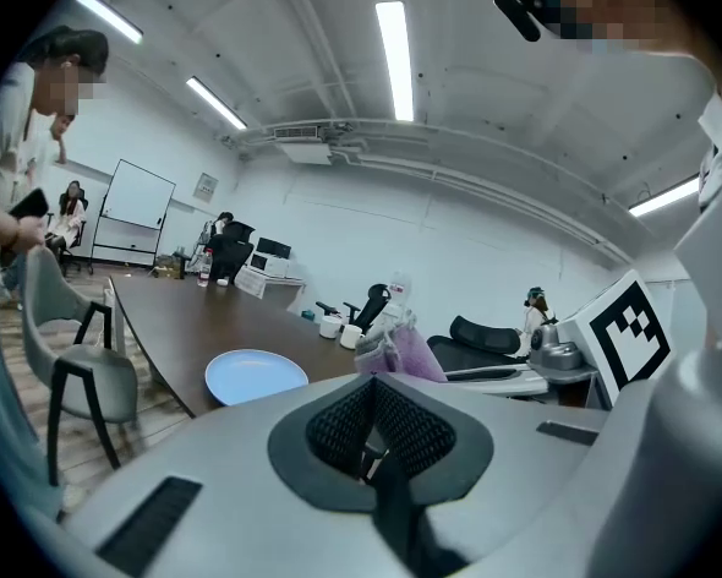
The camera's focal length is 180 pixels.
<question>Check whether the distance from the camera to the point at (348, 229) exceeds 8 m. Write 1 for yes and 0 for no.</question>
<answer>0</answer>
<question>Estimate the camera's range to the point at (464, 174). Use metres. Roughly is fine.</question>
<answer>Roughly 2.2 m.</answer>
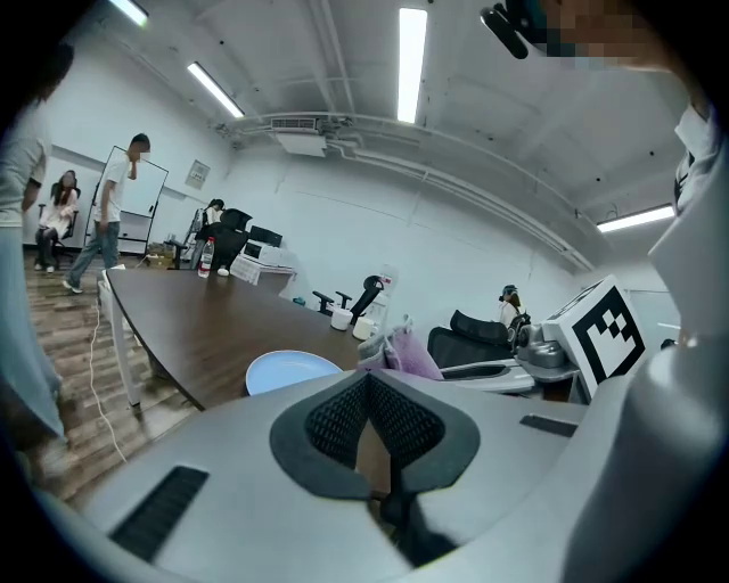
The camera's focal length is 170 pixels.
<question>Check whether the distance from the camera to the point at (384, 305) exceeds 5 m. Write 1 for yes and 0 for no.</question>
<answer>0</answer>
<question>Estimate the camera's range to the point at (246, 351). Use metres. Roughly is fine.</question>
<answer>Roughly 0.4 m.</answer>
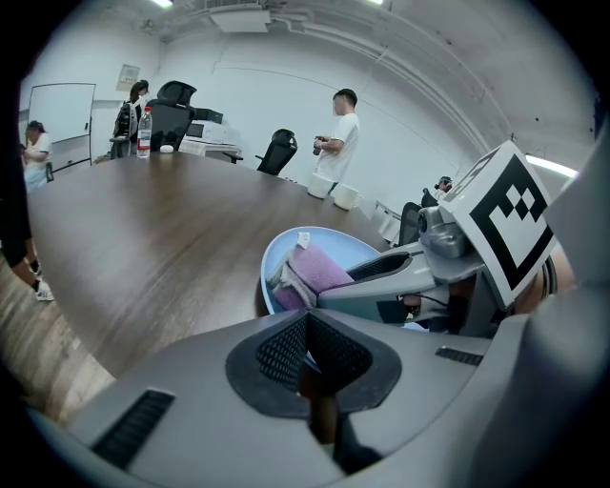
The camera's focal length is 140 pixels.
<question>Check whether the distance from the camera to the point at (278, 224) exceeds 0.5 m. Write 1 for yes and 0 for no.</question>
<answer>0</answer>
<question>Estimate the camera's range to the point at (423, 175). Use metres. Roughly is fine.</question>
<answer>Roughly 2.3 m.</answer>
